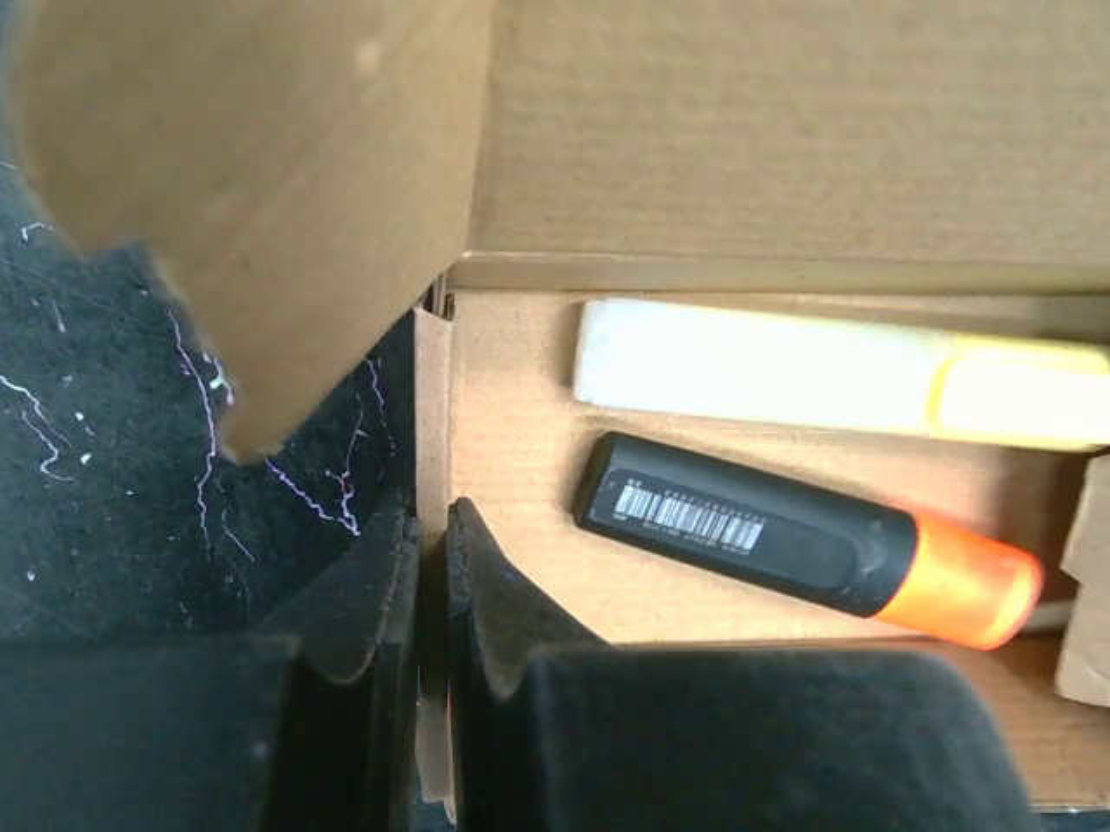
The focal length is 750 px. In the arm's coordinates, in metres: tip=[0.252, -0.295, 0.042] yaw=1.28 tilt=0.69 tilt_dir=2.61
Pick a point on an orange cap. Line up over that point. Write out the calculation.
Orange cap: pixel (961, 581)
Going straight down, the gripper lands at: (414, 480)
Error right in the image ≈ 0.116 m
Error up in the image ≈ -0.019 m
Image right, in the arm's axes = (cos(yaw), sin(yaw)) = (cos(1.28), sin(1.28)) = (0.287, 0.958)
Image up, in the arm's axes = (-sin(yaw), cos(yaw)) = (-0.958, 0.287)
Move = error right × image right + error up × image up = 0.116 × (0.287, 0.958) + (-0.019) × (-0.958, 0.287) = (0.051, 0.106) m
New position = tip + move = (0.252, -0.295) + (0.051, 0.106) = (0.303, -0.189) m
Length of the move = √(0.051² + 0.106²) = 0.118 m
Lined up already (within 0.02 m)? 0.118 ≥ 0.02, so no
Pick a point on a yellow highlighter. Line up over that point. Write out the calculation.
Yellow highlighter: pixel (850, 373)
Going straight down, the gripper lands at: (414, 480)
Error right in the image ≈ 0.085 m
Error up in the image ≈ 0.027 m
Image right, in the arm's axes = (cos(yaw), sin(yaw)) = (cos(1.28), sin(1.28)) = (0.287, 0.958)
Image up, in the arm's axes = (-sin(yaw), cos(yaw)) = (-0.958, 0.287)
Move = error right × image right + error up × image up = 0.085 × (0.287, 0.958) + 0.027 × (-0.958, 0.287) = (-0.001, 0.089) m
New position = tip + move = (0.252, -0.295) + (-0.001, 0.089) = (0.251, -0.206) m
Length of the move = √((-0.001)² + 0.089²) = 0.089 m
Lined up already (within 0.02 m)? 0.089 ≥ 0.02, so no
